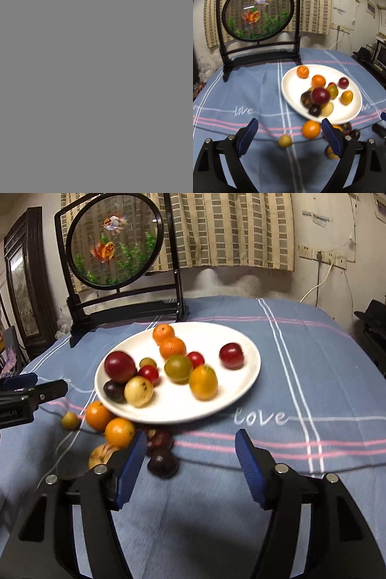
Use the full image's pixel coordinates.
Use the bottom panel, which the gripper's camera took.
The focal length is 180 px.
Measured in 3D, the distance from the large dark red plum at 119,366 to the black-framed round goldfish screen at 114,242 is 38cm.
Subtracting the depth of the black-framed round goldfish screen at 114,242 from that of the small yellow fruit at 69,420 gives -11cm.
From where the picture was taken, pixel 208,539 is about 11cm away.
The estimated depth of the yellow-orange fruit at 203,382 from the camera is 22cm.
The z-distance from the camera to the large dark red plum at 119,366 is 21cm.
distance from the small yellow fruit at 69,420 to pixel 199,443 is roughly 18cm
